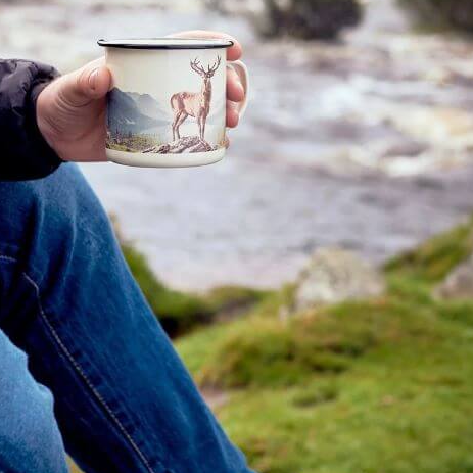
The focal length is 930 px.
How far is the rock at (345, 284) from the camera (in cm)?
202.3
